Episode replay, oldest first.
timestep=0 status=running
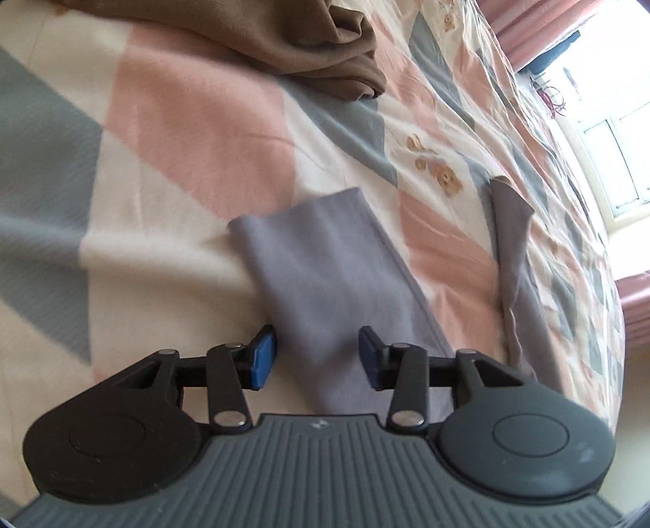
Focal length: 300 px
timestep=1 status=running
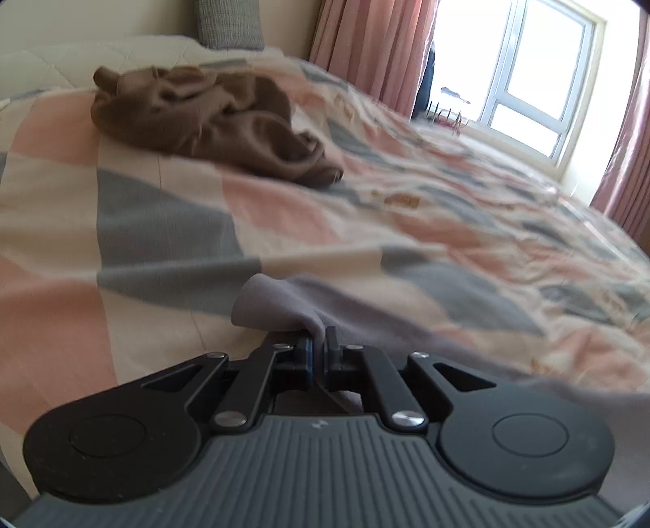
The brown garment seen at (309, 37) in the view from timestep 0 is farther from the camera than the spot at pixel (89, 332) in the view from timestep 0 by 0.062 meters.
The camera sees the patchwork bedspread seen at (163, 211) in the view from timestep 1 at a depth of 0.222 meters.
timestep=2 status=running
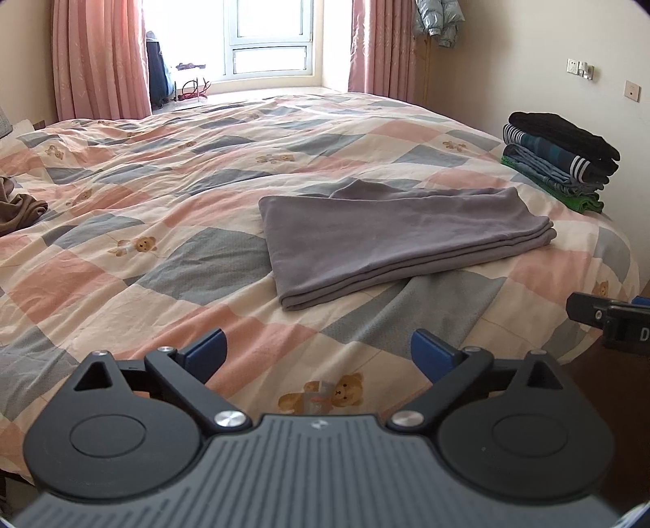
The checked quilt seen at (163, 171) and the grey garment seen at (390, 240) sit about 0.543 meters from each other.
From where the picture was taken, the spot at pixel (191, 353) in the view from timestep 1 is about 0.164 meters away.
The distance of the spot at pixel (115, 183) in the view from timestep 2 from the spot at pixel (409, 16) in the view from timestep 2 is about 2.164 meters.
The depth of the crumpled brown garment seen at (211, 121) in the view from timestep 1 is 0.276 meters.
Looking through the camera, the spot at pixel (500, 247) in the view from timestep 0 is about 0.285 meters away.
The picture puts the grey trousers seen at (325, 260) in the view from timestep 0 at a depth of 0.164 meters.
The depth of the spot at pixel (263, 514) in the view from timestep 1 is 0.034 meters.
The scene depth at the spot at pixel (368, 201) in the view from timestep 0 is 0.219 meters.
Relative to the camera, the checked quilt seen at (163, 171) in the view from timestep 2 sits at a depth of 0.609 meters.
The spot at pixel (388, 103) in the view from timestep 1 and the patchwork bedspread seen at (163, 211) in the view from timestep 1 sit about 1.722 meters from each other.
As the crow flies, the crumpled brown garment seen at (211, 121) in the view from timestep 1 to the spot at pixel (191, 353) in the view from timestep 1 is 0.232 meters.
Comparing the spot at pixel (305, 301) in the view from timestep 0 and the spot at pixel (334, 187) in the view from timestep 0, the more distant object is the spot at pixel (334, 187) in the view from timestep 0.
